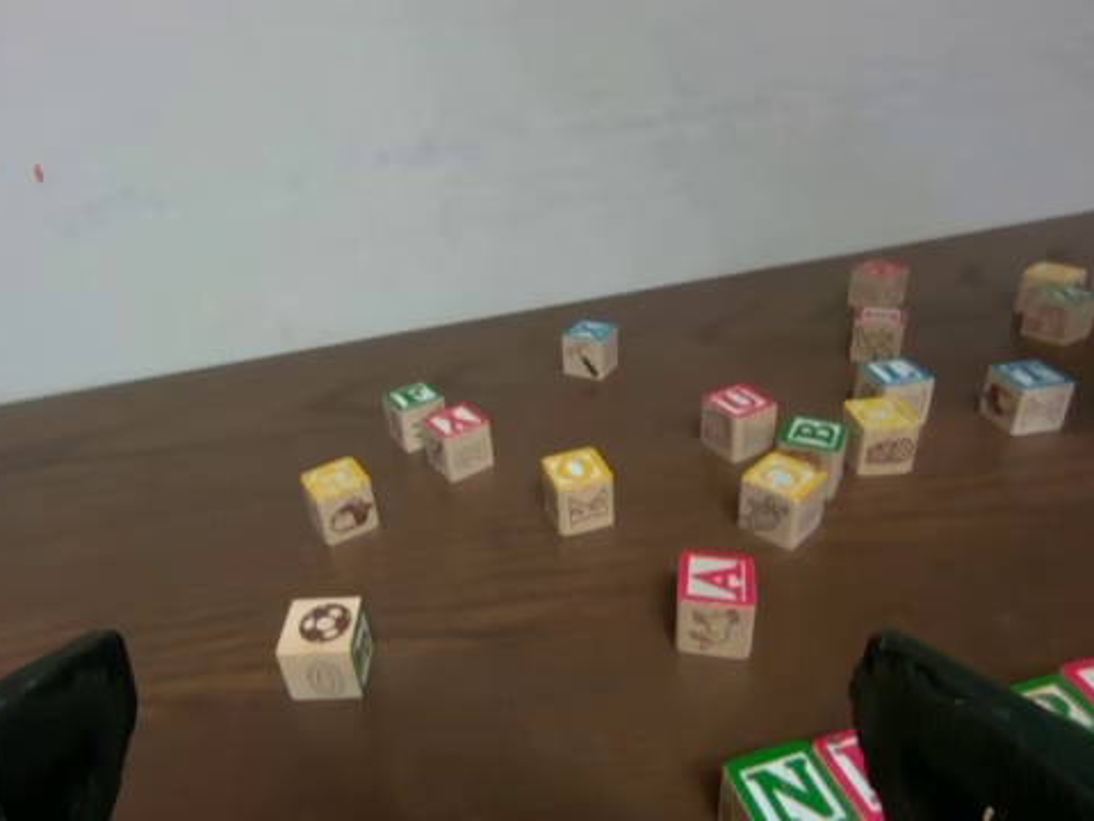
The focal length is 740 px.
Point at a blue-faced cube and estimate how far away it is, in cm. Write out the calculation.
Position in the image: (589, 340)
Edge pixels: (589, 320), (589, 377)
Apparent size = 377 − 320 = 57 px
Actual size ≈ 4.0 cm
Depth = focal length × actual size / apparent size = 740 × 4.0 / 57 = 51.9 cm
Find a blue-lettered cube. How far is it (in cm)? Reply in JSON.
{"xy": [899, 379], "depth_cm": 42.1}
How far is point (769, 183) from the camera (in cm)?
63.4
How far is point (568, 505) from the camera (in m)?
0.372
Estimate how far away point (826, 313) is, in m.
0.577
